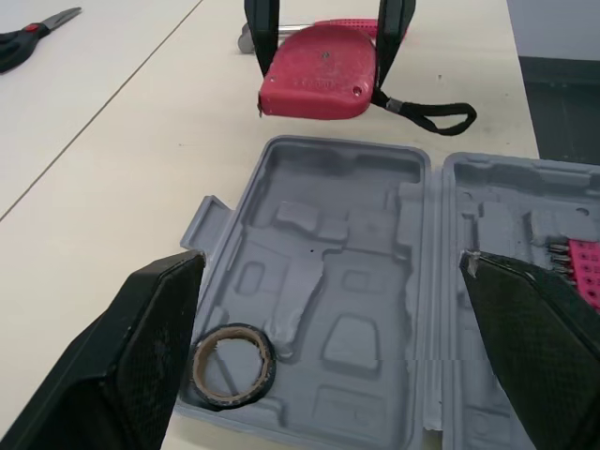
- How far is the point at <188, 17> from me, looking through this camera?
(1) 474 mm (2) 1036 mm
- (1) 474 mm
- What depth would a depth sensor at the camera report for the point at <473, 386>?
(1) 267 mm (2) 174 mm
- (2) 174 mm
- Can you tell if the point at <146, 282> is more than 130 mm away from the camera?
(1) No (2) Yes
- (1) No
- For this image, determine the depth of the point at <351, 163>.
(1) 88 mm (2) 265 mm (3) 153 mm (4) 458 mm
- (2) 265 mm
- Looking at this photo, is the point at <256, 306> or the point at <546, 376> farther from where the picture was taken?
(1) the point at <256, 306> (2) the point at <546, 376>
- (1) the point at <256, 306>
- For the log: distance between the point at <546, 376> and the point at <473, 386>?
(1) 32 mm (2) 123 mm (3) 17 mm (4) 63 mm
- (2) 123 mm
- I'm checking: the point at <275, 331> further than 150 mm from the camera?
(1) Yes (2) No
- (1) Yes
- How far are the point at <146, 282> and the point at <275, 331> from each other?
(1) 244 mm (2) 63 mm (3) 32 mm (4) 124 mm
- (4) 124 mm
